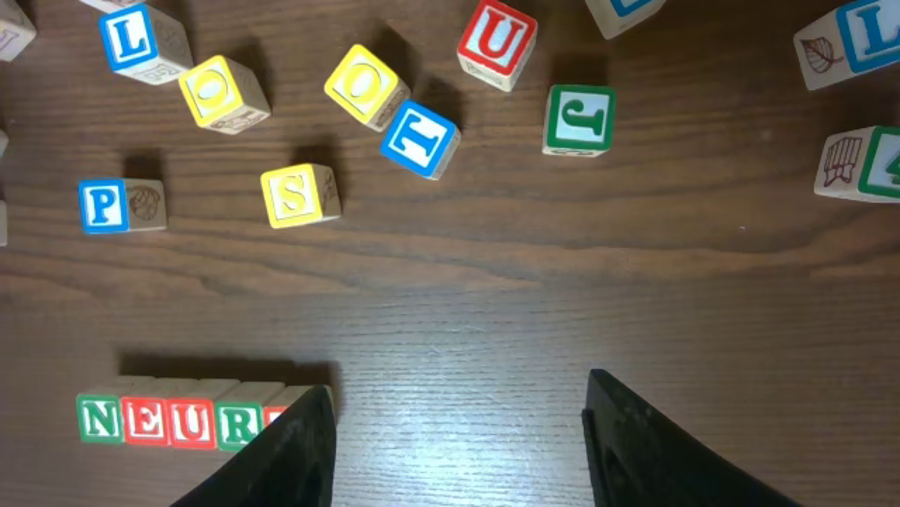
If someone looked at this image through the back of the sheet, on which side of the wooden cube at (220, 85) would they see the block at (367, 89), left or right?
left
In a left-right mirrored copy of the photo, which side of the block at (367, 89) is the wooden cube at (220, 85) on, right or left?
right
